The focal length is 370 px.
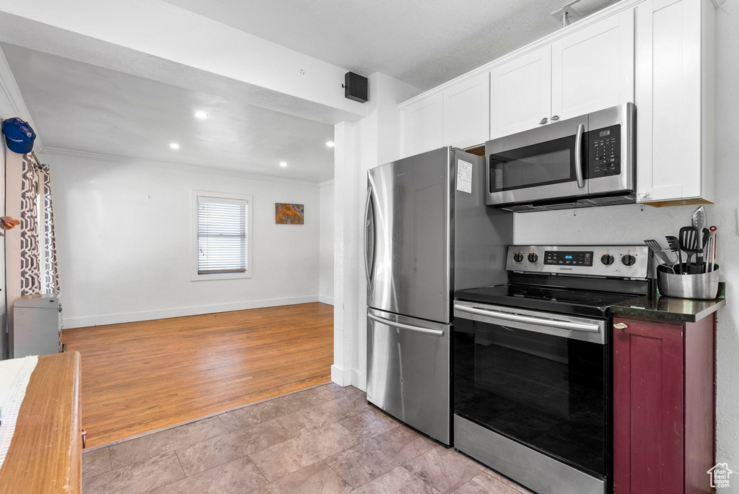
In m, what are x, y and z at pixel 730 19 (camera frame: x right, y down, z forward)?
(1.73, -1.08, 1.79)

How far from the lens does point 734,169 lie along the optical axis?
5.80 ft

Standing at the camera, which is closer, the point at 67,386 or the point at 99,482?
the point at 67,386

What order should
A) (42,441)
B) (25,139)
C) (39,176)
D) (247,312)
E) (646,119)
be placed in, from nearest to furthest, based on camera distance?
1. (42,441)
2. (646,119)
3. (25,139)
4. (39,176)
5. (247,312)

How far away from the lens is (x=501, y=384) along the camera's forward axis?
74.8 inches

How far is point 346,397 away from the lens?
2918 millimetres

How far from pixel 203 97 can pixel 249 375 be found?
2.59 metres

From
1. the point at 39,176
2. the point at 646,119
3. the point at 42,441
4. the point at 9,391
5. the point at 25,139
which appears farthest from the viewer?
the point at 39,176

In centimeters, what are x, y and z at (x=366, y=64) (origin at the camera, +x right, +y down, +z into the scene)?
(-2, -140, 287)

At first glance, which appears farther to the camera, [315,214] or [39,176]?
[315,214]

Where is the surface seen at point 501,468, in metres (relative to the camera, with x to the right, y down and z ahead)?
(0.68, 1.13, 1.91)

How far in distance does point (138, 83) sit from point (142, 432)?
8.78 feet

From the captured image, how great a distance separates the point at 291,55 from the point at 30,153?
9.13 feet

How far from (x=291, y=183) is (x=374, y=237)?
519 centimetres

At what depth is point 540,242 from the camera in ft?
7.91

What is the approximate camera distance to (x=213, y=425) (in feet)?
8.18

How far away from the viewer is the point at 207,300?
6559 millimetres

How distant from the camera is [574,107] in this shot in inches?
77.2

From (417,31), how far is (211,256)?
5.47 metres

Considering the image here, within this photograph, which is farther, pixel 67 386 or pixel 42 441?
pixel 67 386

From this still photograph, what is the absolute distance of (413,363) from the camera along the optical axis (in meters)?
2.37

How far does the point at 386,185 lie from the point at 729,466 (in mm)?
2299

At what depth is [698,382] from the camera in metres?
1.56
